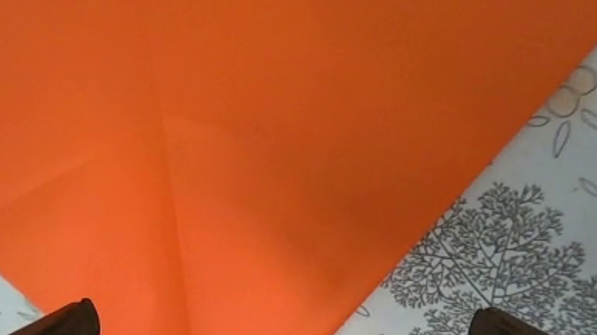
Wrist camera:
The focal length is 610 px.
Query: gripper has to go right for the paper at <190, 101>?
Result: no
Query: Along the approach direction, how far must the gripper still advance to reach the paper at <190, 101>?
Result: ~8.8cm
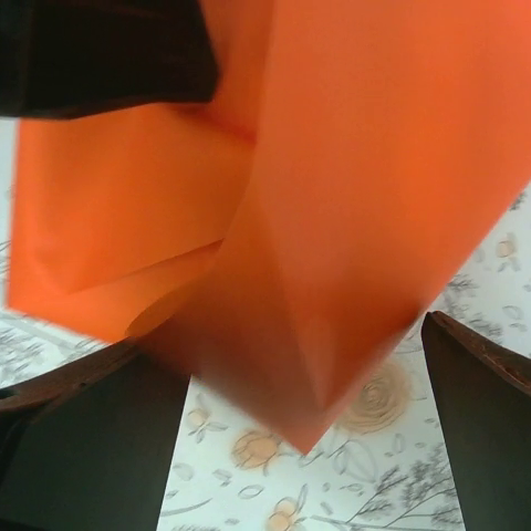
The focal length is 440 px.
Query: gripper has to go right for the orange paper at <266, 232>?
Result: no
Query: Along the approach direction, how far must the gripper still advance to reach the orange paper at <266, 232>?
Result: ~3.0cm
